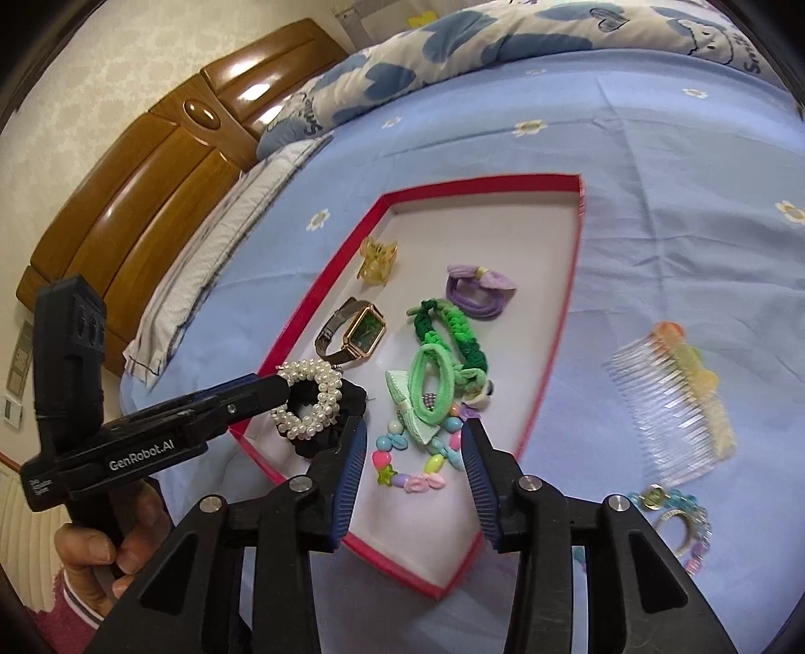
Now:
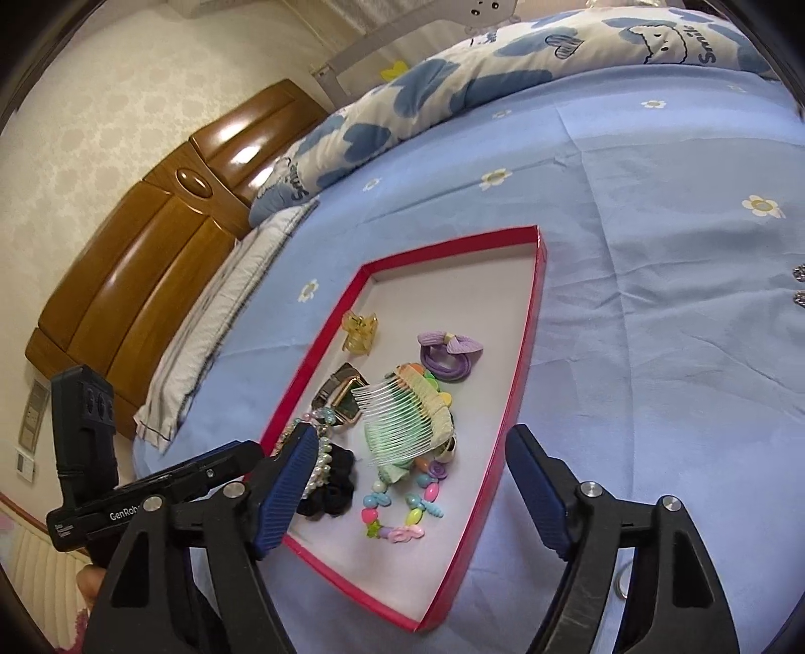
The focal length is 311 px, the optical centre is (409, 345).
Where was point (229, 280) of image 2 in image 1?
[232, 210]
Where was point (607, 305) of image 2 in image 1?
[645, 265]
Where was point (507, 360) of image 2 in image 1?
[543, 303]
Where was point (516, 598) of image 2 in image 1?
hidden
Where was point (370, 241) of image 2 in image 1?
[390, 174]
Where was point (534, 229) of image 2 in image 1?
[576, 178]
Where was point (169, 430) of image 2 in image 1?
[158, 364]
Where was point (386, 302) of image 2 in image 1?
[406, 233]
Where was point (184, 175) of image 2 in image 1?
[192, 106]
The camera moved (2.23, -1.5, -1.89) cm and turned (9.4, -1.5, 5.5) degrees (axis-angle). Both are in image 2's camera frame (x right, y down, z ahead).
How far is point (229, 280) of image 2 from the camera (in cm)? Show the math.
In image 1: (232, 210)
Lens distortion: too large to triangulate
Depth ≈ 65.4 cm
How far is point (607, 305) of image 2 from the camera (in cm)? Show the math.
In image 1: (645, 265)
Lens distortion: too large to triangulate
Depth ≈ 17.9 cm
